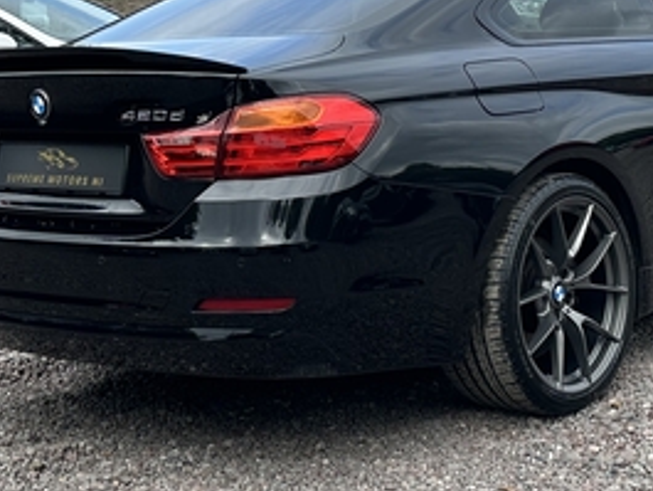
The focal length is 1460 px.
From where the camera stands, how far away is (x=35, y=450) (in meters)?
4.38

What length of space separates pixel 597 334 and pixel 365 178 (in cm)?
109

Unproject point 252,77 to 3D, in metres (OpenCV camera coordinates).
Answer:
(-0.19, -0.43, 3.76)

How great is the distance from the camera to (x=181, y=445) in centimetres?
432

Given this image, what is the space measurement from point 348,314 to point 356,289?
68mm

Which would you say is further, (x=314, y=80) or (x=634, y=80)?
(x=634, y=80)

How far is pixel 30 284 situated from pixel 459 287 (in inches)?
46.1

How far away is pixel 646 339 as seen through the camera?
16.7ft

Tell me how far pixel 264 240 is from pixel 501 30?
1103 millimetres

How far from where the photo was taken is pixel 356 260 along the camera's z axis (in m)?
3.79

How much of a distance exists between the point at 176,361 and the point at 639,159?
5.24 feet

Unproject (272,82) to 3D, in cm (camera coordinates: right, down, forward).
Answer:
(-14, -42, 376)

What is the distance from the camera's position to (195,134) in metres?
3.77

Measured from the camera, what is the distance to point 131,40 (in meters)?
4.62

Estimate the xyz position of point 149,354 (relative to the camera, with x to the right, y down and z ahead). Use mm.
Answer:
(-462, 282, 3922)

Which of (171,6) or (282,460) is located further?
(171,6)

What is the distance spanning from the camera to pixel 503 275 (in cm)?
404

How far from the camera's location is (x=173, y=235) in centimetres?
381

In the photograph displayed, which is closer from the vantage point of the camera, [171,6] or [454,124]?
[454,124]

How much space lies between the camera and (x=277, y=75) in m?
3.78

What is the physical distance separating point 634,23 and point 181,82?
1742mm
